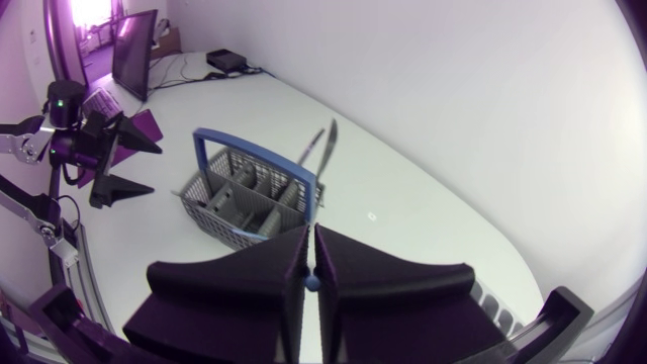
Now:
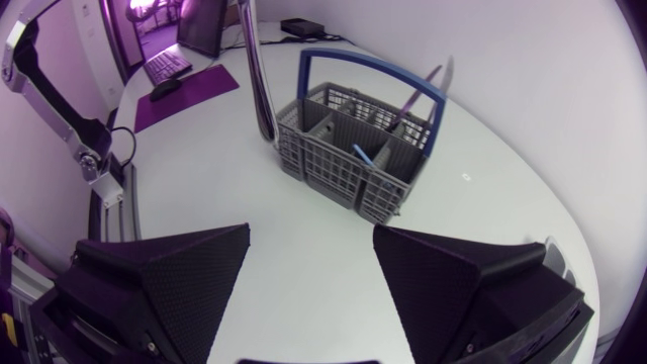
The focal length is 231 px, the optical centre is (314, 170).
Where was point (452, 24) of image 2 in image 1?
[366, 56]
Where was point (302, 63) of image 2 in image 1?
[196, 143]
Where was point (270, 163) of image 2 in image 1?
[189, 221]
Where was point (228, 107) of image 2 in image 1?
[153, 162]
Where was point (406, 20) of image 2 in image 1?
[322, 53]
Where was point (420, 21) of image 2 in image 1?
[335, 54]
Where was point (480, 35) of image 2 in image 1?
[394, 66]
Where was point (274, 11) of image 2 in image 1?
[205, 38]
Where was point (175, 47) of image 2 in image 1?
[111, 81]
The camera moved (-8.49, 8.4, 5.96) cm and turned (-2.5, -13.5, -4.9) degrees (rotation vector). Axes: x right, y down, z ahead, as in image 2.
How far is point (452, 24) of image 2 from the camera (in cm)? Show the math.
In image 1: (366, 56)
Lens distortion: too large to triangulate
Estimated depth ≈ 48.9 cm
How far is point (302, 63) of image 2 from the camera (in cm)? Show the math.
In image 1: (196, 143)
Lens distortion: too large to triangulate
Estimated depth ≈ 31.0 cm
